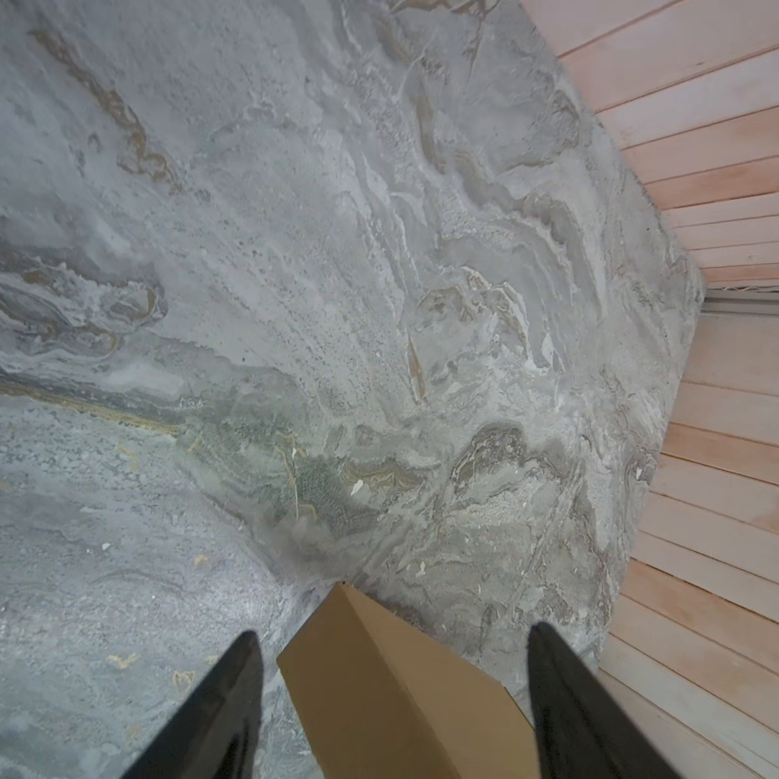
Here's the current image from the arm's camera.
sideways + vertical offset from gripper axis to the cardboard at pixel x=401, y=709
Right 0.4 centimetres, then down 10.7 centimetres
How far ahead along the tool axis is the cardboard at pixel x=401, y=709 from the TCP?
Approximately 5.1 centimetres
